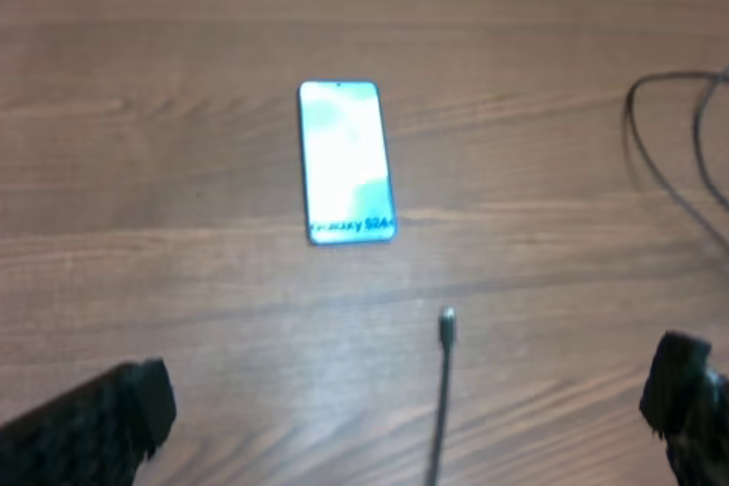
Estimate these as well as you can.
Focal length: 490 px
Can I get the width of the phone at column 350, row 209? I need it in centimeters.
7.4 centimeters

